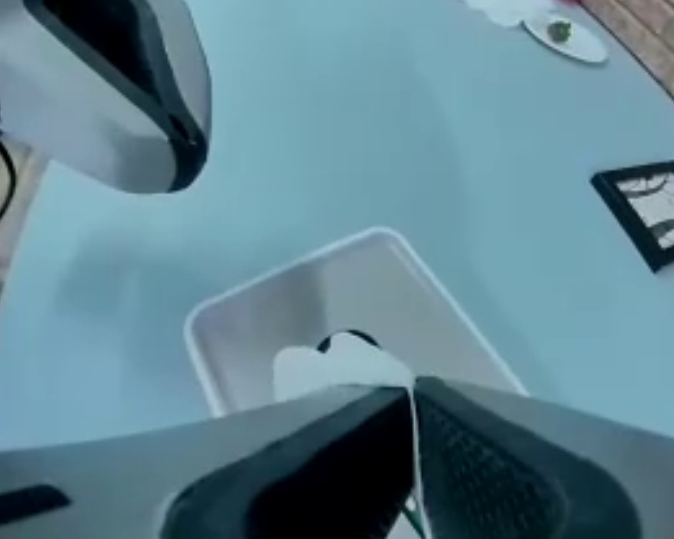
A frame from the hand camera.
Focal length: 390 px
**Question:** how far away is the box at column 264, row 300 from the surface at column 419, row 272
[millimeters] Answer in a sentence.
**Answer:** A straight line from the surface at column 419, row 272 to the box at column 264, row 300 would be 84 mm long.

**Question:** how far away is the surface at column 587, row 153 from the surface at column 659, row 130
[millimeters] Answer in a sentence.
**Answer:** A straight line from the surface at column 659, row 130 to the surface at column 587, row 153 would be 182 mm long.

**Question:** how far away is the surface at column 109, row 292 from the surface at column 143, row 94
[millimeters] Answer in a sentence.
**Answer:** A straight line from the surface at column 143, row 94 to the surface at column 109, row 292 would be 173 mm long.

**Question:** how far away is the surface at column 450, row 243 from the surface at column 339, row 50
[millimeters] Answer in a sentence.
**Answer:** A straight line from the surface at column 339, row 50 to the surface at column 450, row 243 would be 264 mm long.

